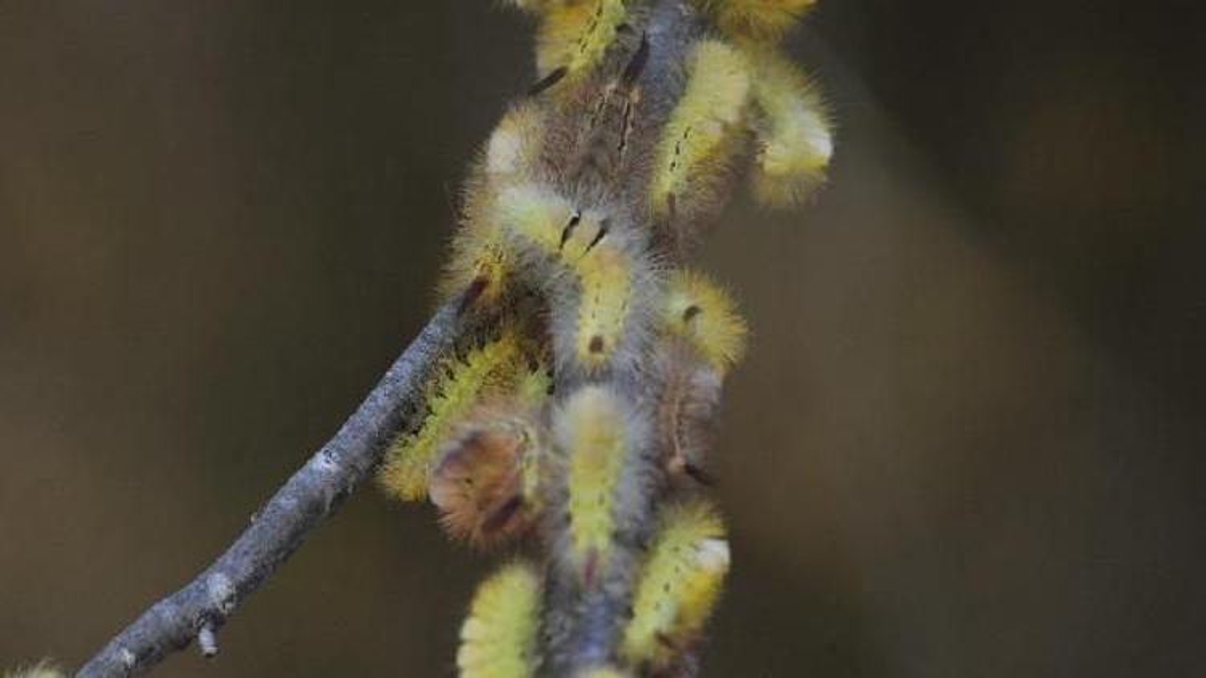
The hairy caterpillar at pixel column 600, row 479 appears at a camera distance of 15 inches.
